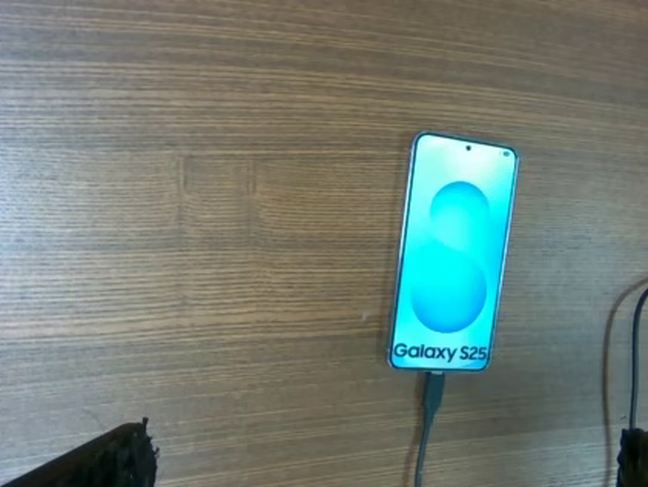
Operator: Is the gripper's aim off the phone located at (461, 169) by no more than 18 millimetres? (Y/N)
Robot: N
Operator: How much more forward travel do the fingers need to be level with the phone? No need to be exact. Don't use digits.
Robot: two hundred thirty-four millimetres
